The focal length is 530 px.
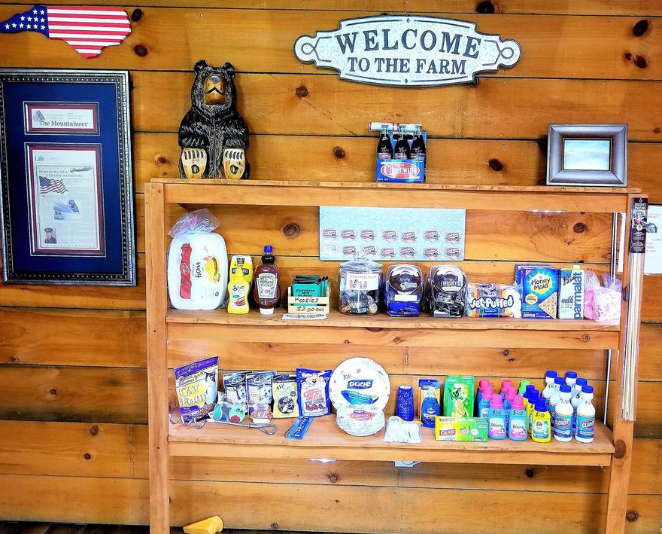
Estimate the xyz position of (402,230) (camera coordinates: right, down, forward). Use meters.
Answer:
(0.27, -0.14, 2.00)

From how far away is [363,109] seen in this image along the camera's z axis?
1963 millimetres

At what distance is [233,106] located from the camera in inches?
74.3

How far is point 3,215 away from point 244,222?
2.96ft

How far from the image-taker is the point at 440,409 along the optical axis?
2.04 m

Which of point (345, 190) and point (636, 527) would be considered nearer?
point (345, 190)

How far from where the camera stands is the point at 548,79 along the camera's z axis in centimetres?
194

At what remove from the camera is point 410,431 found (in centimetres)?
187

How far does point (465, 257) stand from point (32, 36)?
5.91 feet

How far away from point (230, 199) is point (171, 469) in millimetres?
1163

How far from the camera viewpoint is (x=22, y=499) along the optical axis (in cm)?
219

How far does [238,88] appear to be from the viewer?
1969mm

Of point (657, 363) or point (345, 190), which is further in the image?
point (657, 363)

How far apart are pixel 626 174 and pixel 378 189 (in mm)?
893

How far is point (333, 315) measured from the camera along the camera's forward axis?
6.08ft

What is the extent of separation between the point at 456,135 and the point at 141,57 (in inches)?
47.1

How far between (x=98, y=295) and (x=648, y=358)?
83.9 inches

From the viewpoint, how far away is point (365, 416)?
1.87m

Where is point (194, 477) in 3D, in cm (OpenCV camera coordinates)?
(-55, 85, 215)

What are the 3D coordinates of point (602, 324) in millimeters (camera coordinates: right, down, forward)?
(913, 195, 1795)

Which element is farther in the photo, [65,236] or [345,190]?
[65,236]
